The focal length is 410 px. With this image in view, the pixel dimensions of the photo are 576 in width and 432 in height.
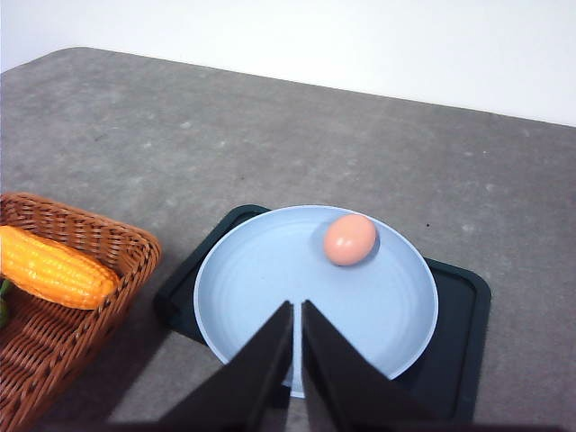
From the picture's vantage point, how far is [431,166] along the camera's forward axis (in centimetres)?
52.2

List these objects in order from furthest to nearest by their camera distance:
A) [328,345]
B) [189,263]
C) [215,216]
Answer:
[215,216], [189,263], [328,345]

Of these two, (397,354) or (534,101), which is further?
(534,101)

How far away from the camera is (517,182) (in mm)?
493

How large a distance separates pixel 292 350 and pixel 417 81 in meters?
0.621

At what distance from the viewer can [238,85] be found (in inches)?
28.06

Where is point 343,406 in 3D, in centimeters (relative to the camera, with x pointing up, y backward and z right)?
(-3.2, -6.9, 0.8)

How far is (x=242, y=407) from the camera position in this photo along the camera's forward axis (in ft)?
0.226

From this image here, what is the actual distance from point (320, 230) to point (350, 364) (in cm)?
32.6

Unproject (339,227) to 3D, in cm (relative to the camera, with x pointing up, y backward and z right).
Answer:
(-1.1, -37.0, 4.0)

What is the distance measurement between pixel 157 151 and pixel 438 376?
0.439 m

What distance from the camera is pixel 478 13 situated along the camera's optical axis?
0.554 m

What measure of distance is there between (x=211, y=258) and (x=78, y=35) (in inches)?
29.41

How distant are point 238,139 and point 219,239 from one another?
20.9 cm

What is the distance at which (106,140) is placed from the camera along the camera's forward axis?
579 mm

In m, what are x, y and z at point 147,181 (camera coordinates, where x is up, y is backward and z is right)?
(0.042, -0.504, -0.183)

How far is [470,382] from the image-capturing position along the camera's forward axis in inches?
11.82

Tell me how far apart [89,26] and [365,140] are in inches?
25.25

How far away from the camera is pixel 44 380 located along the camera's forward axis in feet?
0.816

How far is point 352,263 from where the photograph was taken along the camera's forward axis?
36.8cm

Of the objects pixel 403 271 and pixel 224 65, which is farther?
pixel 224 65

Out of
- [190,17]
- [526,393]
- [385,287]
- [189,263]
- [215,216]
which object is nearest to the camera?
[526,393]
